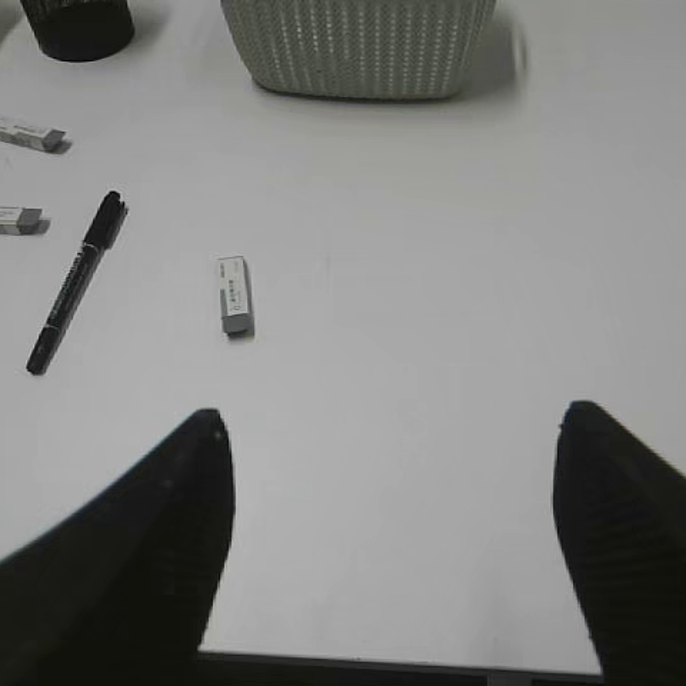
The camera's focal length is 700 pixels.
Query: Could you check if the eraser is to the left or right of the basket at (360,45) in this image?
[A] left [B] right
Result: A
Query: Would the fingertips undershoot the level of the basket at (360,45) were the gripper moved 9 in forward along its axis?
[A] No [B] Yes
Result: B
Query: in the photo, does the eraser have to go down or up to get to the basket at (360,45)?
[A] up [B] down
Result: A
